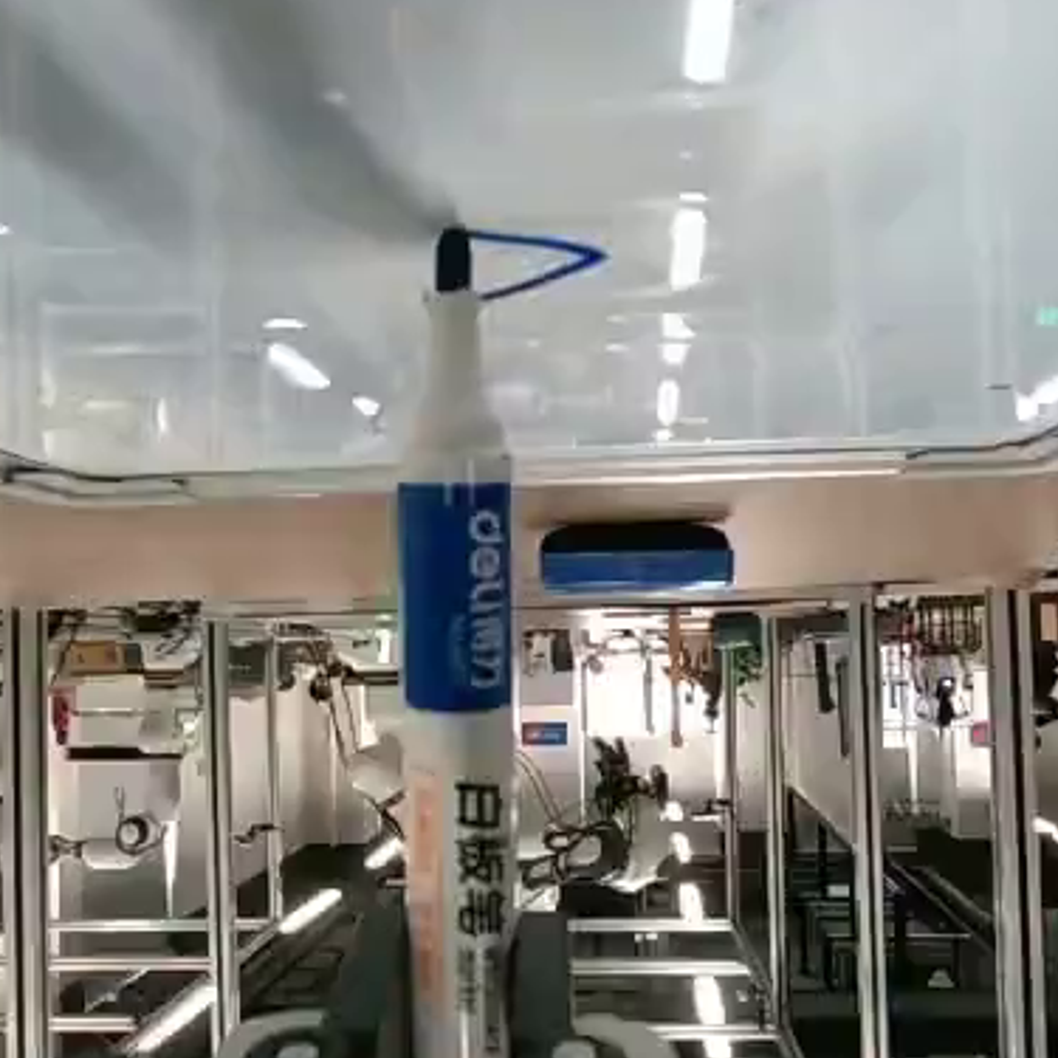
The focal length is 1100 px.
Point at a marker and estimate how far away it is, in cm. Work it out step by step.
Location: (455, 461)
Opposite edges: (407, 743), (512, 740)
Apparent span = sqrt((512 - 407)**2 + (743 - 740)**2) = 105 px
Physical span ~ 1.2 cm
Depth = focal length * physical span / apparent span = 1100 * 1.2 / 105 = 12.6 cm
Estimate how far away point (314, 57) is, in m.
0.10
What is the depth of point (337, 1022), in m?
0.12
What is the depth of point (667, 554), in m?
0.60
